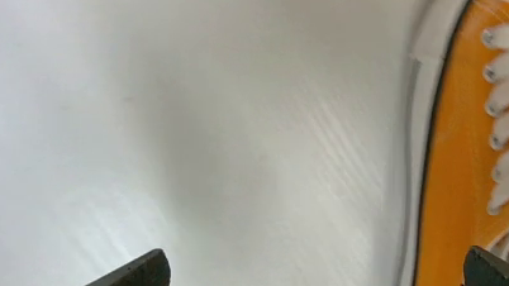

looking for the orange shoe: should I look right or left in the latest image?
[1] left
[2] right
2

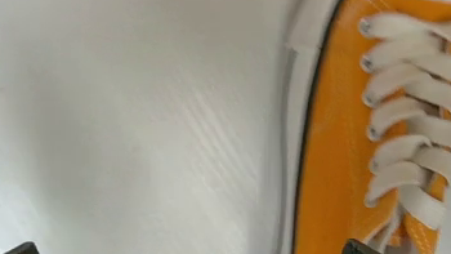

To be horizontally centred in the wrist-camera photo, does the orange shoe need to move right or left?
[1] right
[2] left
2

